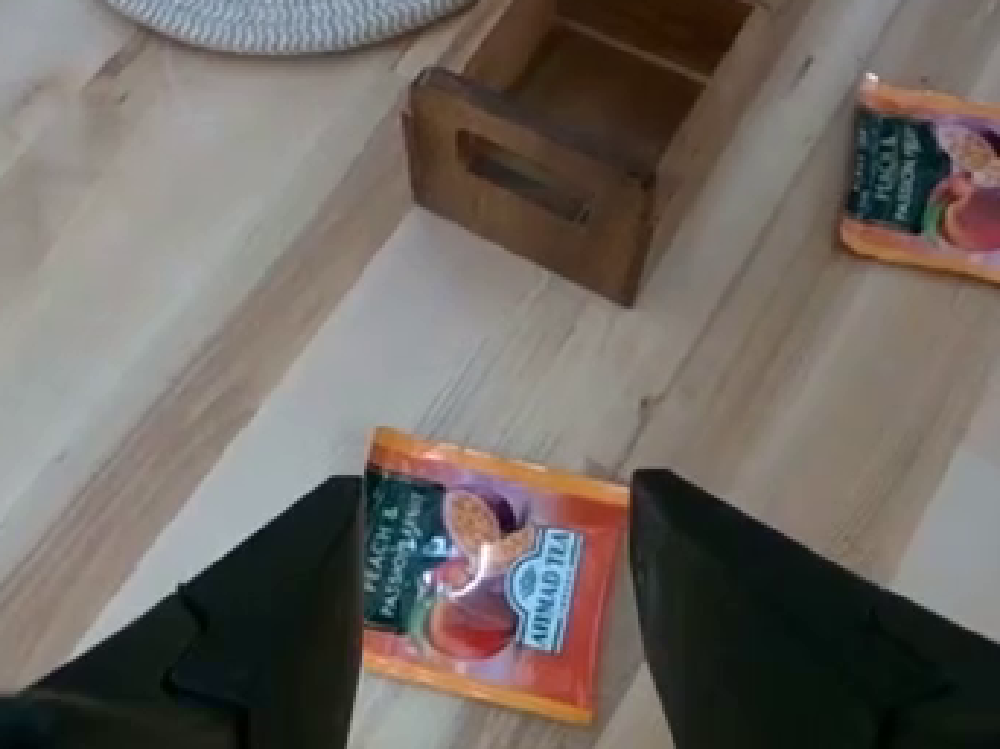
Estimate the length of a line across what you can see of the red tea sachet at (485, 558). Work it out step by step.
Physical span ≈ 6.3 cm
Edge pixels: (453, 692), (508, 463)
Apparent span = √((508 - 453)² + (692 - 463)²) = 236 px
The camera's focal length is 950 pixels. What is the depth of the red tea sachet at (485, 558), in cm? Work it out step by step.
Distance = focal length · physical span / apparent span = 950 · 6.3 / 236 = 25.4 cm
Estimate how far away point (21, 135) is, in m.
0.33
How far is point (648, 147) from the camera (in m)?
0.30
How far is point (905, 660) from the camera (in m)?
0.06
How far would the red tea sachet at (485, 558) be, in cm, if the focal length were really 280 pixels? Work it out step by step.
Distance = focal length · physical span / apparent span = 280 · 6.3 / 236 = 7.5 cm
